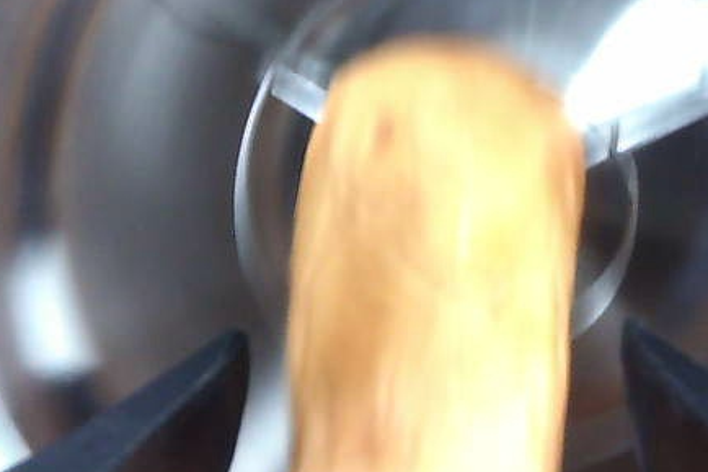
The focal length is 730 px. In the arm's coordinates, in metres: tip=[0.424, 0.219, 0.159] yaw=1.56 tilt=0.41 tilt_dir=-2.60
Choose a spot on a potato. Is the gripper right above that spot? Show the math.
Potato: at (438, 309)
Where the gripper would land: (439, 352)
Error right in the image ≈ 0.003 m
Error up in the image ≈ 0.011 m
Image right, in the arm's axes = (cos(yaw), sin(yaw)) = (cos(1.56), sin(1.56)) = (0.011, 1.000)
Image up, in the arm's axes = (-sin(yaw), cos(yaw)) = (-1.000, 0.011)
Move = error right × image right + error up × image up = 0.003 × (0.011, 1.000) + 0.011 × (-1.000, 0.011) = (-0.011, 0.003) m
Goal = tip + move = (0.424, 0.219) + (-0.011, 0.003) = (0.413, 0.222) m
Distance to move = √((-0.011)² + 0.003²) = 0.011 m
Lined up (within 0.02 m)? 0.011 < 0.02, so yes
